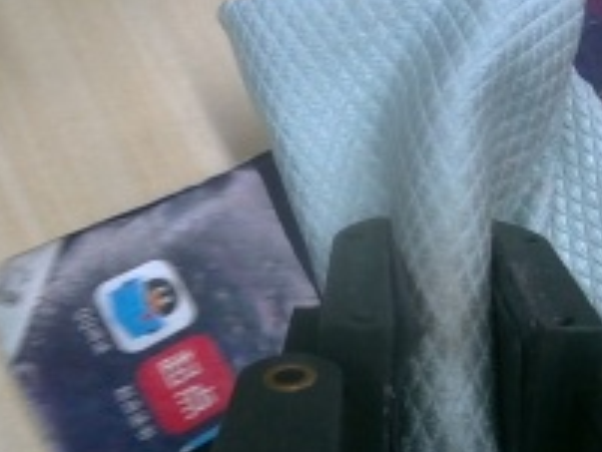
**Question:** Now determine: the point at (471,396) or the point at (46,85), which is farther from the camera?
**Answer:** The point at (46,85)

**Question:** Determine whether the cloth at (444,64) is positioned farther from the camera than the point at (100,52). True or false?
**Answer:** False

**Question:** Out of the point at (516,414) and the point at (259,321), which one is the farther away?
**Answer:** The point at (259,321)

**Question:** Quick one: depth of the point at (426,366) in millimetres?
**Answer:** 76 mm

